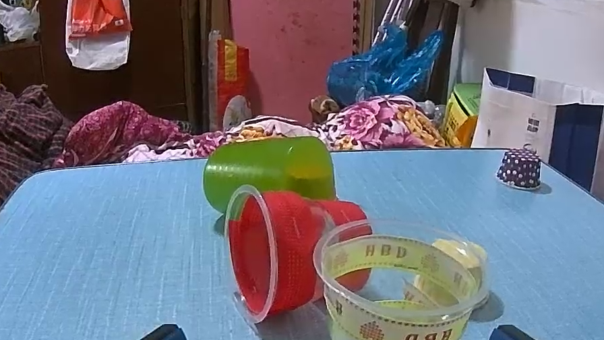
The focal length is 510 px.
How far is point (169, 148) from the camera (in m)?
1.349
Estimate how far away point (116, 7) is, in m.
2.097
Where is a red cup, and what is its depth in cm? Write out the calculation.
Location: (275, 232)
Endpoints: (286, 310), (301, 196)
Size in pixels = sqrt((301 - 286)^2 + (310 - 196)^2) = 115 px
Physical size: about 6.2 cm
Distance = focal length * physical size / size in pixels = 510 * 6.2 / 115 = 27.5 cm
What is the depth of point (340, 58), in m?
2.855
